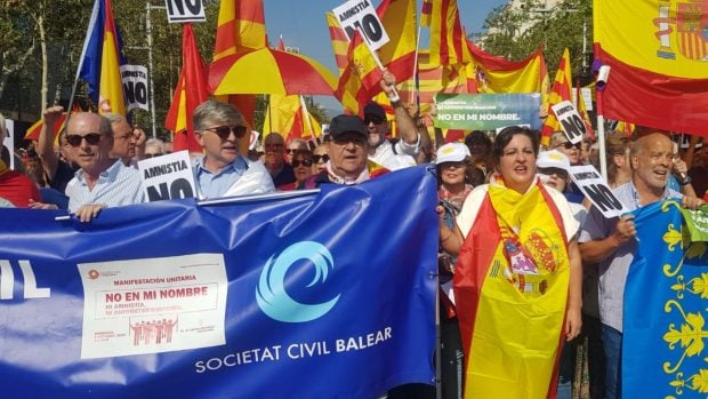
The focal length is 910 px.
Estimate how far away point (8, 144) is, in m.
6.45
